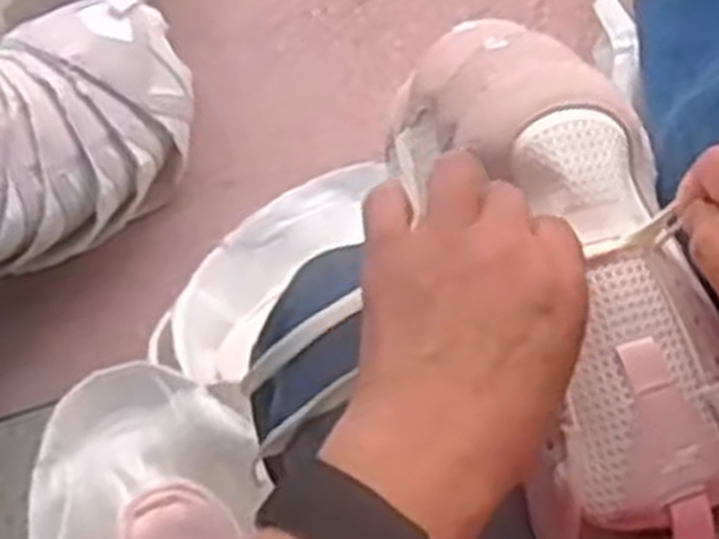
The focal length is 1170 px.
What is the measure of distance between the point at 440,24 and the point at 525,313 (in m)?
0.610

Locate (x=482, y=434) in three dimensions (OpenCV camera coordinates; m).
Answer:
(0.038, 0.050, 0.366)

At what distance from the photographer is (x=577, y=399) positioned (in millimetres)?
443

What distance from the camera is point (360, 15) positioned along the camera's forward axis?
96.2cm

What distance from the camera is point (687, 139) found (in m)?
0.502

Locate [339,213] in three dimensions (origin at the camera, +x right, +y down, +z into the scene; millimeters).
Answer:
(-14, -41, 851)

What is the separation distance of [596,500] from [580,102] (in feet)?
0.513

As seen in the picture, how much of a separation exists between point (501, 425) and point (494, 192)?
0.092 m

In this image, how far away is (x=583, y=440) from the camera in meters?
0.442

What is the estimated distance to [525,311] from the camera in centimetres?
38.1

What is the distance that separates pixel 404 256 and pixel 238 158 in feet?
1.937

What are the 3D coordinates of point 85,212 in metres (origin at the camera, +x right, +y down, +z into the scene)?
(-0.206, -0.045, 0.904)

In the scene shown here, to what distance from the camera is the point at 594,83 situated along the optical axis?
1.560ft

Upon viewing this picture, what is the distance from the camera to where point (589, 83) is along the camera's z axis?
0.476m

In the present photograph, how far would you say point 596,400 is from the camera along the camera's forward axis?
17.44 inches

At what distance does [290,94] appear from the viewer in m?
0.967
